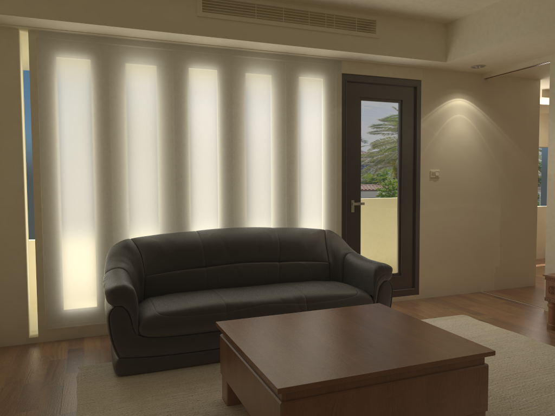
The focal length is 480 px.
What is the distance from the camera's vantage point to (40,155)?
3.98 m

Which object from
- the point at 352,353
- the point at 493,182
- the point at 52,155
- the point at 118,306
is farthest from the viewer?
the point at 493,182

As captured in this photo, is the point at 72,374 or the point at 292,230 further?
the point at 292,230

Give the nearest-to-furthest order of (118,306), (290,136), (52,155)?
(118,306) < (52,155) < (290,136)

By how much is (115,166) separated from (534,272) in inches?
205

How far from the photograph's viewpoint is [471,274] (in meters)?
5.75

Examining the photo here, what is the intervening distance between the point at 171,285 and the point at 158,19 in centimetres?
221

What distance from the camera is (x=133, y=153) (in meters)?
4.24

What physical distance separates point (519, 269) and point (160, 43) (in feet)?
16.3

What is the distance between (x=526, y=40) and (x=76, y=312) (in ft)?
15.2

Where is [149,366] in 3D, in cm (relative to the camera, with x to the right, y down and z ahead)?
(-90, 111, 336)

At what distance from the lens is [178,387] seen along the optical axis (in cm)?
314

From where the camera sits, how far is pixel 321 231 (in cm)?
470

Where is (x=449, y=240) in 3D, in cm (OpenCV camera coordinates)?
(201, 38, 561)

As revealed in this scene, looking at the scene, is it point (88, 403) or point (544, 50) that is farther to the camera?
point (544, 50)

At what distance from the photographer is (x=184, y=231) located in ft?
14.6

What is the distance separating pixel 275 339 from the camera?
8.61 feet

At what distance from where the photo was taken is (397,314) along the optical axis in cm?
311

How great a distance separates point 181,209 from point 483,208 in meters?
3.61

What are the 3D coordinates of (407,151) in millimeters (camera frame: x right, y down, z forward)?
(1454, -626, 5361)

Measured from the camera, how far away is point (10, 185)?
3.92 metres

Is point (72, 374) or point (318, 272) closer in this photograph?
point (72, 374)

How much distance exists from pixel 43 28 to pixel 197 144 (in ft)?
5.07
